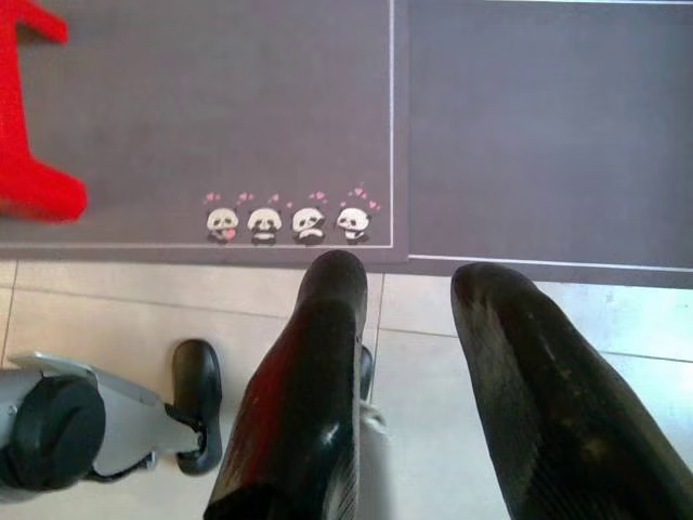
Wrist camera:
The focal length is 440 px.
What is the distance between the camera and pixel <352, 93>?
Roughly 663 mm
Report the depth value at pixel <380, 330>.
Roughly 645 mm
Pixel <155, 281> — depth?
Roughly 666 mm
